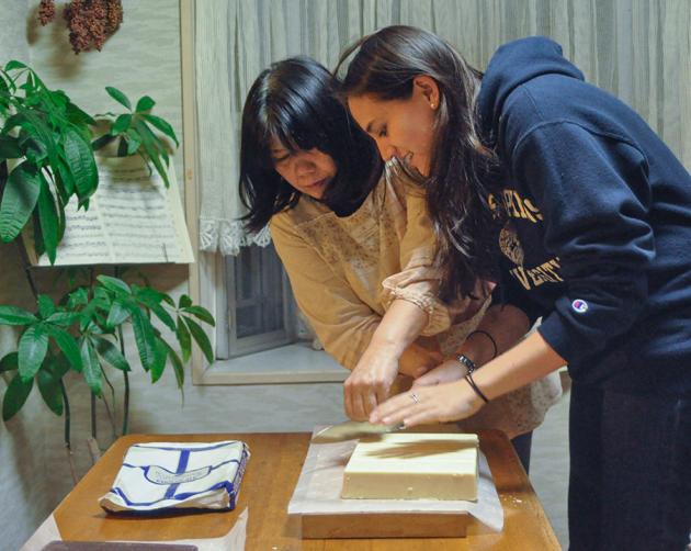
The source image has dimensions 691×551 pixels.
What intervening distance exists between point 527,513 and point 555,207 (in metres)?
0.42

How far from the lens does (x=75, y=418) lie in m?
2.81

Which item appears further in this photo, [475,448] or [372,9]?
[372,9]

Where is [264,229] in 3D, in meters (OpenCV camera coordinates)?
(-0.26, -0.15, 2.70)

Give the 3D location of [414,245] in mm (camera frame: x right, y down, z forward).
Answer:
(125, -55, 1545)

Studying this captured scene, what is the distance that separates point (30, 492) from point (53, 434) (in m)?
0.21

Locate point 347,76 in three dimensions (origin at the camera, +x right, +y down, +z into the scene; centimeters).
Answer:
(0, -31, 133)

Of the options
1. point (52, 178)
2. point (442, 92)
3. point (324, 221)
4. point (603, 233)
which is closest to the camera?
point (603, 233)

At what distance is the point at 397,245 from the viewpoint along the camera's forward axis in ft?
5.39

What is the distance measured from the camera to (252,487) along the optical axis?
4.26 ft

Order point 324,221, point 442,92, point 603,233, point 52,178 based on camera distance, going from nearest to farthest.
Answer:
point 603,233 < point 442,92 < point 324,221 < point 52,178

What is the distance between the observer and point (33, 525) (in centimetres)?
266

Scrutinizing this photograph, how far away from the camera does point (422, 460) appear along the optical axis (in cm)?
119

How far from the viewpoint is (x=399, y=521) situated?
3.59 feet

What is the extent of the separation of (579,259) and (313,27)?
180 cm

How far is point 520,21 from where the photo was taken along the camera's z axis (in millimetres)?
2654

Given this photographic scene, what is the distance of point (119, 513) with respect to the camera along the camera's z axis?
3.94ft

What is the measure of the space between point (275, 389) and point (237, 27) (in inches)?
45.7

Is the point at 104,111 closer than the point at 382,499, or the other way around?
the point at 382,499

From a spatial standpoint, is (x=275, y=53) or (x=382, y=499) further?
(x=275, y=53)

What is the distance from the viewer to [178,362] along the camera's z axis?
8.39ft

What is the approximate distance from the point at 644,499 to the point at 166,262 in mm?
1839

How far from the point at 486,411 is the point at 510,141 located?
668 mm
